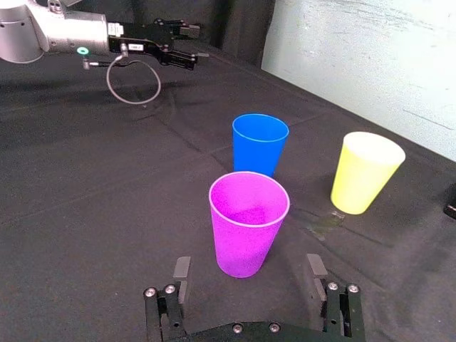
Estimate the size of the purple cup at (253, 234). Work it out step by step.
True size: about 9.0 cm
Endpoints: (245, 172), (258, 270)
Apparent size = sqrt((258 - 245)^2 + (270 - 172)^2) = 99 px
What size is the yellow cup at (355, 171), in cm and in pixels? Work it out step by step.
True size: about 9.5 cm
Endpoints: (332, 202), (383, 137)
Apparent size = sqrt((383 - 332)^2 + (202 - 137)^2) = 83 px
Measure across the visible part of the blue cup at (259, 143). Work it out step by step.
True size: about 5.3 cm
Endpoints: (234, 140), (282, 147)
Apparent size = sqrt((282 - 234)^2 + (147 - 140)^2) = 49 px
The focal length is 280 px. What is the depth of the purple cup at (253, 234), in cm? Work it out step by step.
Depth = focal length * true size / apparent size = 280 * 9.0 / 99 = 25.5 cm
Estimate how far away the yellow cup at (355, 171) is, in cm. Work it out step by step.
Depth = focal length * true size / apparent size = 280 * 9.5 / 83 = 32.0 cm
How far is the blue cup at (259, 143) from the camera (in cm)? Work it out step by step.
Depth = focal length * true size / apparent size = 280 * 5.3 / 49 = 30.3 cm
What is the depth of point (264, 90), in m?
0.621
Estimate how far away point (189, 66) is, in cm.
43.9
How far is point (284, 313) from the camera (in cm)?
23.5
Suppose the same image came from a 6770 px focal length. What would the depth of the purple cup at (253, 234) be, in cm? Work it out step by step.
Depth = focal length * true size / apparent size = 6770 * 9.0 / 99 = 615.5 cm
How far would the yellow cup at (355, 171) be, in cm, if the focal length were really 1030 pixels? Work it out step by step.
Depth = focal length * true size / apparent size = 1030 * 9.5 / 83 = 117.9 cm
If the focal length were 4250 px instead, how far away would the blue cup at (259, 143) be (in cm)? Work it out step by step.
Depth = focal length * true size / apparent size = 4250 * 5.3 / 49 = 459.7 cm
